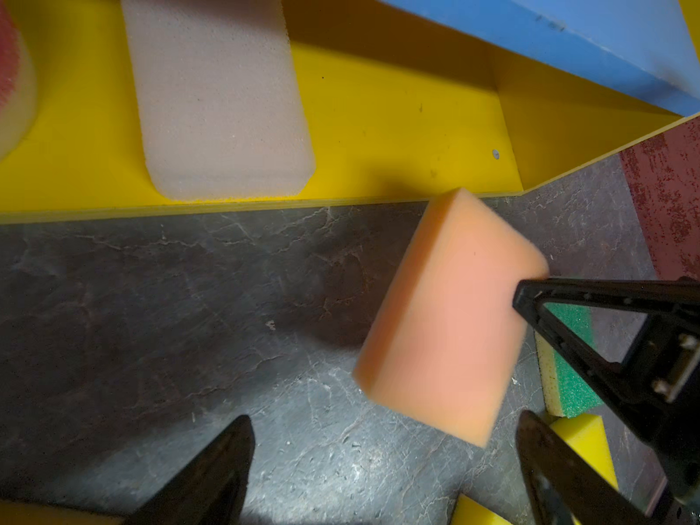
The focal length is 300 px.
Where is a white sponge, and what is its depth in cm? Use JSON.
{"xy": [223, 123], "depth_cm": 13.5}
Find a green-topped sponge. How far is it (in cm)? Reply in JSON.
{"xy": [570, 398], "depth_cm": 26.2}
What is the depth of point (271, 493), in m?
0.15
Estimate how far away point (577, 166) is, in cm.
25.4
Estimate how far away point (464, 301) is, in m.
0.14
